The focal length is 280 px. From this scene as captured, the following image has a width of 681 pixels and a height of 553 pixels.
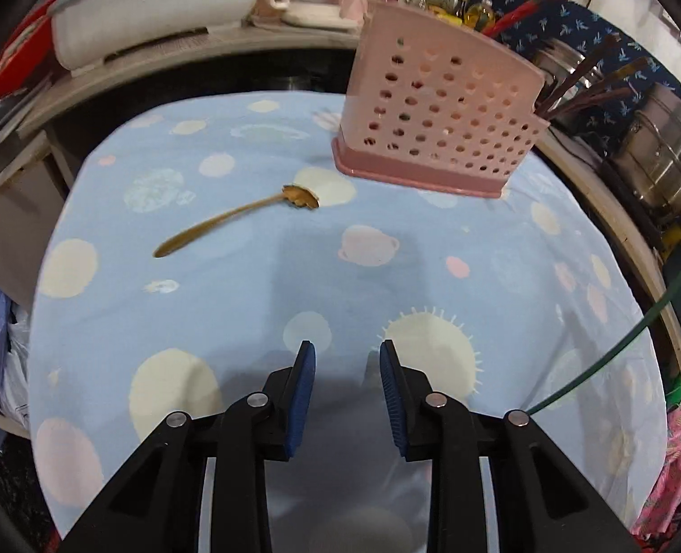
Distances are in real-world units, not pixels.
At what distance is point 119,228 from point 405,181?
229mm

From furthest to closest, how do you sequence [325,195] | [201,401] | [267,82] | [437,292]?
[267,82] → [325,195] → [437,292] → [201,401]

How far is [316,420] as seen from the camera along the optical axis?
4.58 inches

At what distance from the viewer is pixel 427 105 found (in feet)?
0.539

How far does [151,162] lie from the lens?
0.607ft

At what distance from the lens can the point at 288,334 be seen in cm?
13.6

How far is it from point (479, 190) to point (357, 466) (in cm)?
25.7

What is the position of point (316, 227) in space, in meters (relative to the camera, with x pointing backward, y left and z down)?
(-0.177, 0.016, -0.032)

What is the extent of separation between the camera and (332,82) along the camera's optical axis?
0.554 m

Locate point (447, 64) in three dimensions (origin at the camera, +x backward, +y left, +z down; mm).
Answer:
(-133, -70, -141)

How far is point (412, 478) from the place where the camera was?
0.350 ft

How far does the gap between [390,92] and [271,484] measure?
0.782 feet

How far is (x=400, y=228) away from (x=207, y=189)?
5.67 inches

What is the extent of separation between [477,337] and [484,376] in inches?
1.03

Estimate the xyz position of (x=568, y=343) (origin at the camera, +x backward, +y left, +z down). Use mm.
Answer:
(-169, -191, 56)

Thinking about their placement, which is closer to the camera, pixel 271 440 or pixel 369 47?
pixel 271 440

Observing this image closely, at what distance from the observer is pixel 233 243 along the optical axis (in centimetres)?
15.9

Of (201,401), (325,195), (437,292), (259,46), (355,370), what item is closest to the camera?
(201,401)

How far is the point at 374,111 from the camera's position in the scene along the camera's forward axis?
0.174 metres

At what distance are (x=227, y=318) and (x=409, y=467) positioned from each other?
120 mm

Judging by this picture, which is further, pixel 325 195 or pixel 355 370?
pixel 325 195

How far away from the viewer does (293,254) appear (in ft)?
0.534

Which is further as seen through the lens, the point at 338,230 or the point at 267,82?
the point at 267,82
